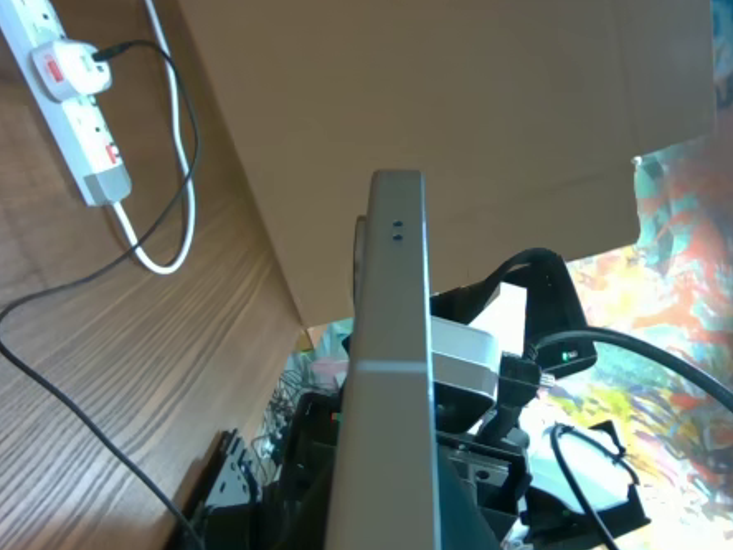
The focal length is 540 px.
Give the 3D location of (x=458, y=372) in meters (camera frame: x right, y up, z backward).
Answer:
(0.029, -0.031, -0.167)

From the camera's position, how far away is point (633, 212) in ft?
3.07

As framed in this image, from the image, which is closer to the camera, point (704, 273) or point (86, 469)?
point (86, 469)

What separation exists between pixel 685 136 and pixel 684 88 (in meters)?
0.08

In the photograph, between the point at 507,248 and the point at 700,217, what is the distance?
190.0 cm

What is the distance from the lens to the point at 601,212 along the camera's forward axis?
0.94 metres

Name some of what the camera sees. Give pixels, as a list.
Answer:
- thin grey slab (393, 367)

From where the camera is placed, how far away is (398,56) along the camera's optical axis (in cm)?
86.6

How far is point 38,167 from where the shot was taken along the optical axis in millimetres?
500

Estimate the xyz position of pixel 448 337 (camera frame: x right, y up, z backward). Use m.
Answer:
(0.026, -0.020, -0.171)

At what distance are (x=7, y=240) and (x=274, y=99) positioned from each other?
553 millimetres

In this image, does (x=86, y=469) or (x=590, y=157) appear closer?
(x=86, y=469)

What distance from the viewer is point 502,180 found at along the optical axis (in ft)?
3.05

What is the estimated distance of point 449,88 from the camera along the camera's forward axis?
0.88 meters

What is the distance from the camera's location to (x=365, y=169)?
945 mm

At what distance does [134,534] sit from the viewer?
19.82 inches

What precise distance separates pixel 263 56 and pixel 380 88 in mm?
197

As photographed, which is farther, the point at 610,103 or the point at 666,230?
the point at 666,230
